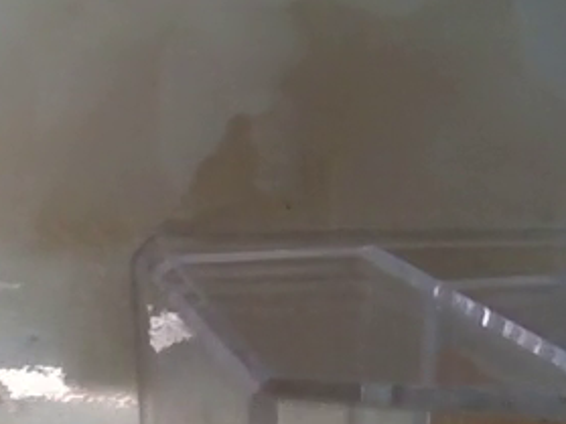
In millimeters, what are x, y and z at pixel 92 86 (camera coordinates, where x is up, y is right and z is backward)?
(17, -26, -111)

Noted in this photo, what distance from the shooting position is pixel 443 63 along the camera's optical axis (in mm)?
112

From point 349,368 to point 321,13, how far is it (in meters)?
0.050

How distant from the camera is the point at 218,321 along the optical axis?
0.117 metres

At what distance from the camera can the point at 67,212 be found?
11.5 centimetres

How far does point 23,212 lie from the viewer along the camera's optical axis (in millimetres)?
114

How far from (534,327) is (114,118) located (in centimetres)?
6.6

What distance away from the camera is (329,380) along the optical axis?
118 mm

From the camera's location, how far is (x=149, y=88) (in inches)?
4.38

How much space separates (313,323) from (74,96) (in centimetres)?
4.7

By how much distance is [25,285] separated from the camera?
11.7 centimetres

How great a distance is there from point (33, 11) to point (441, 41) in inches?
2.15

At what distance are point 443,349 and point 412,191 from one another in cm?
2.3

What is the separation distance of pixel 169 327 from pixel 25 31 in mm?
47

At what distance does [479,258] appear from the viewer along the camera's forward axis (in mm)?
118

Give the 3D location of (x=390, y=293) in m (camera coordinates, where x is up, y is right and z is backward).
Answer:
(-0.012, 0.015, -0.117)

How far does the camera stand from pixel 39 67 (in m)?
0.110

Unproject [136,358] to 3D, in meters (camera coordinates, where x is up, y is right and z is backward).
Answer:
(-0.022, -0.022, -0.120)
